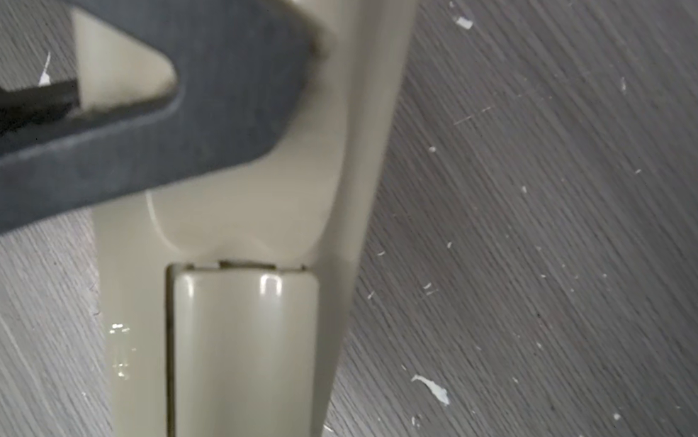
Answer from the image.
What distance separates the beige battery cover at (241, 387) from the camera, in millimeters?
78 mm
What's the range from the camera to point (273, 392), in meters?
0.079 m
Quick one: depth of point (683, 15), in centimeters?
21.0 cm
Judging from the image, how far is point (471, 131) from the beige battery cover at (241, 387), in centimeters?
15.1 cm
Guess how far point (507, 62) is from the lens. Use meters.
0.205 m
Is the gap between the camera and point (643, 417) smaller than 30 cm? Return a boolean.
true
